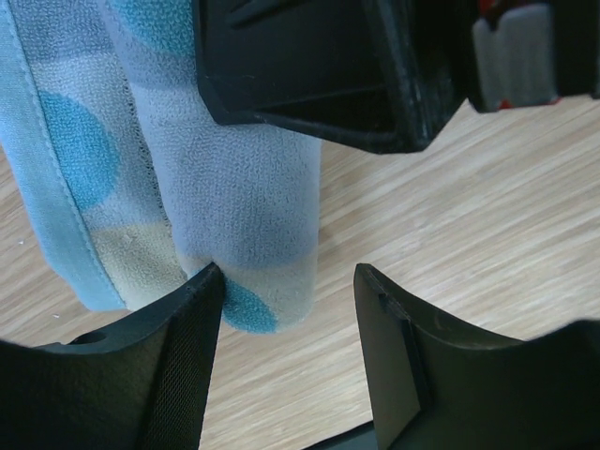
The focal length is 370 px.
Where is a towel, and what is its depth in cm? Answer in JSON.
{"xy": [142, 192], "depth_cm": 13.7}
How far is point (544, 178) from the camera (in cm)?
15.9
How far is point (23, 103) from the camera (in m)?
0.120
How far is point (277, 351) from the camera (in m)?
0.197
